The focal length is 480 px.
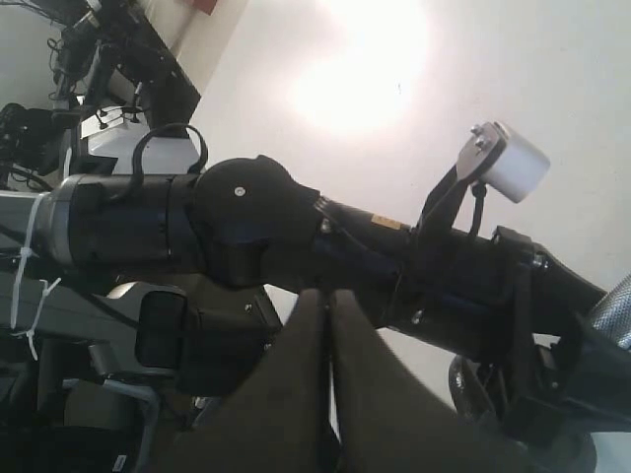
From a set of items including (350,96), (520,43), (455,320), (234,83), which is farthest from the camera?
(234,83)

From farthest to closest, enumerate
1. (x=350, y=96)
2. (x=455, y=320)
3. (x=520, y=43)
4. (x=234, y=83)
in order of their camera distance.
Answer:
(x=234, y=83) > (x=350, y=96) > (x=520, y=43) > (x=455, y=320)

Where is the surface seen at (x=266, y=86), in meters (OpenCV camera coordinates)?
(-0.080, -0.220, 0.819)

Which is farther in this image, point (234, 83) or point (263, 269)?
point (234, 83)

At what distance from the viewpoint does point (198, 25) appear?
1.324 metres

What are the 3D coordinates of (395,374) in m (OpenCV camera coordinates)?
(0.014, 0.027, 0.082)

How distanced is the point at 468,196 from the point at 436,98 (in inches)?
4.93

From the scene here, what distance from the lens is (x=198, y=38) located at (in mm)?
1280

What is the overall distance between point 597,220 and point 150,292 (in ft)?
1.257

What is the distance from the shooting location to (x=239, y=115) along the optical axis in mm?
872

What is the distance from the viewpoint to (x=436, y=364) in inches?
15.16

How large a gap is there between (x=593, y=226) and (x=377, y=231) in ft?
0.553

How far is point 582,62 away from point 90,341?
477 mm

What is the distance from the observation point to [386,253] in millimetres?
252

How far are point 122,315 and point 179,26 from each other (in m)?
1.266

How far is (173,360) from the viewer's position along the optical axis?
0.481 m

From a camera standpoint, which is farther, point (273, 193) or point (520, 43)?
point (520, 43)

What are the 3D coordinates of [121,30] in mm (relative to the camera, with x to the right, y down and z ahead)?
(-551, -536, 1406)

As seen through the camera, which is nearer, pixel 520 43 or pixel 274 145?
pixel 520 43

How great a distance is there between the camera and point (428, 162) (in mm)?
465

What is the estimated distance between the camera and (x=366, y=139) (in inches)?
21.83

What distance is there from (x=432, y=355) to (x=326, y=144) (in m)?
0.312

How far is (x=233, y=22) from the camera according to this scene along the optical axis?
3.576 ft
